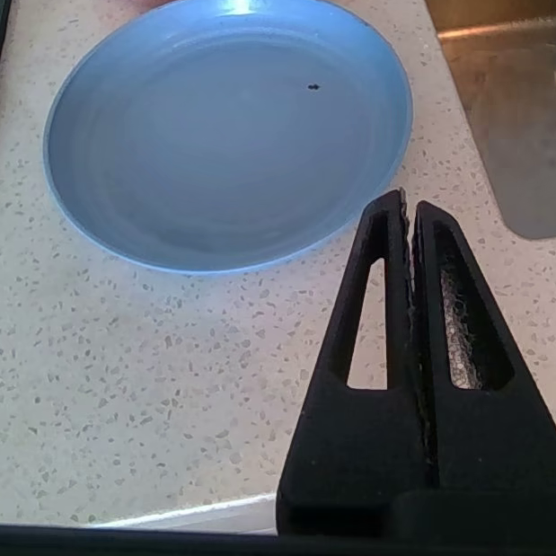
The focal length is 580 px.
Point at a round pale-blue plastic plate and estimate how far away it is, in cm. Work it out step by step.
Location: (228, 125)
Endpoints: (43, 154), (411, 110)
Size in the image = sqrt((411 - 43)**2 + (154 - 110)**2) = 371 px
Actual size ~ 20.0 cm
Distance = focal length * actual size / size in the image = 580 * 20.0 / 371 = 31.3 cm
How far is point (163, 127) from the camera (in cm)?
34.4
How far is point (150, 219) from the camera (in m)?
0.312
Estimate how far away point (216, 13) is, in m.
0.368
